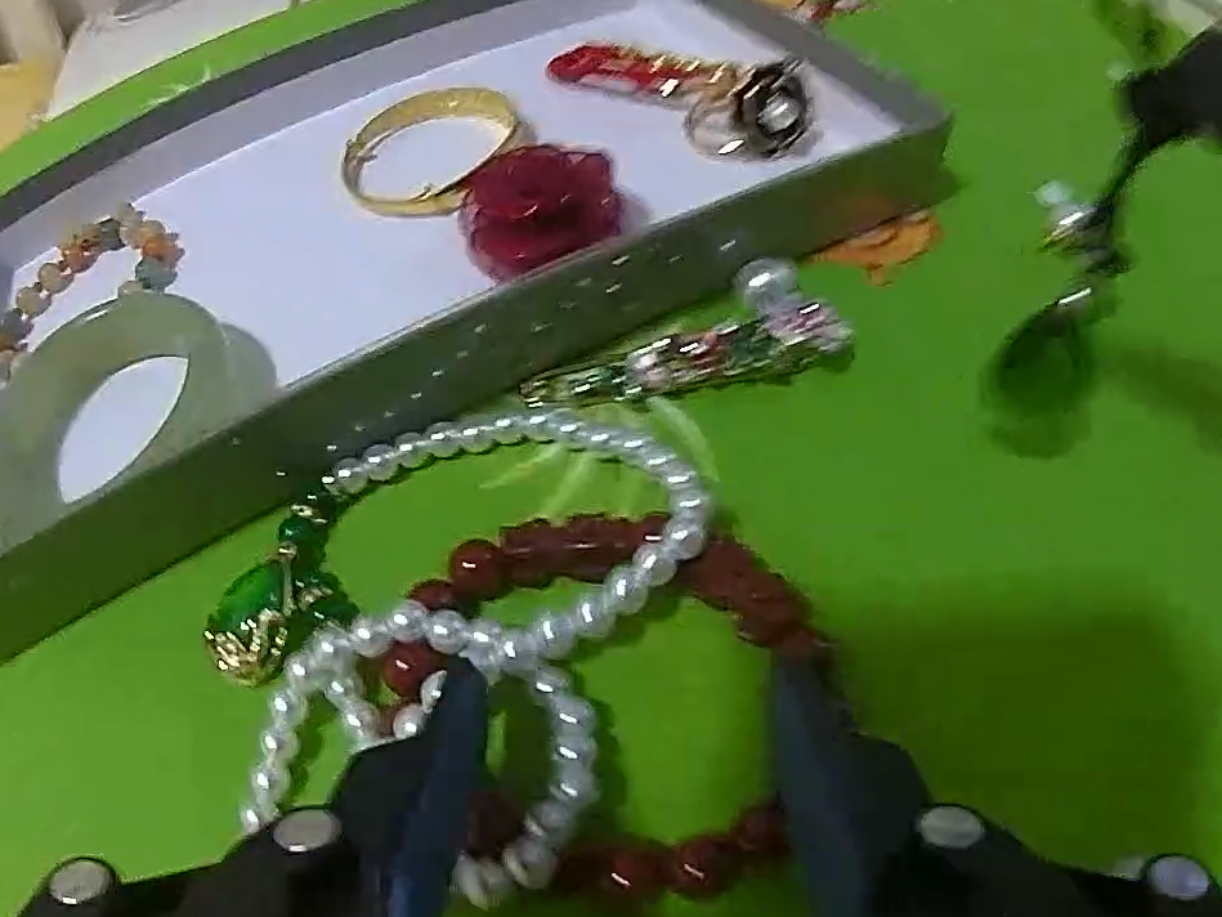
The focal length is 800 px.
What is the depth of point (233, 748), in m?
0.135
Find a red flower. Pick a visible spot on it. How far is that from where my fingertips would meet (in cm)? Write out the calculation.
Where the fingertips would meet: at (628, 692), depth ≈ 13.1 cm
Red flower: at (537, 204), depth ≈ 18.7 cm
Ahead = object depth − fingertip depth = 18.7 − 13.1 = 5.6 cm
Right of the fingertips ≈ -2.2 cm
Down from the fingertips ≈ -10.4 cm
Total distance = √(ahead² + right² + down²) = √(5.6² + (-2.2)² + (-10.4)²) = 12.0 cm
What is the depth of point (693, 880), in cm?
11.8
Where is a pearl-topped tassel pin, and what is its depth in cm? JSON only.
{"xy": [737, 339], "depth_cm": 17.7}
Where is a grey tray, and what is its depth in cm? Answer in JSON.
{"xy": [582, 307], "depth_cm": 17.1}
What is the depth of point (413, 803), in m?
0.083
